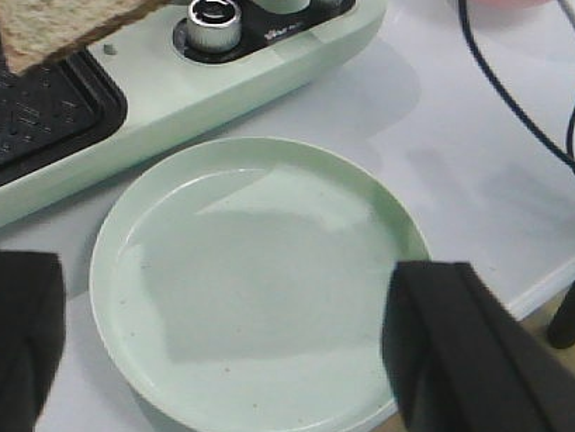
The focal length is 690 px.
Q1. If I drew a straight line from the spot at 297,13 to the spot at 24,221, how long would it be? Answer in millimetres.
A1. Roughly 215 millimetres.

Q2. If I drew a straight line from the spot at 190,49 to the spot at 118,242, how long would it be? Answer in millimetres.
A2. Roughly 124 millimetres.

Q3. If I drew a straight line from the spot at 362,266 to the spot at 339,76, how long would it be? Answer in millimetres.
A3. Roughly 163 millimetres.

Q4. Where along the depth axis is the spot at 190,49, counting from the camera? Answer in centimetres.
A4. Roughly 41.1 centimetres.

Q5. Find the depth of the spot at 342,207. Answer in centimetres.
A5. Roughly 42.5 centimetres.

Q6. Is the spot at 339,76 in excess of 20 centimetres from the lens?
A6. Yes.

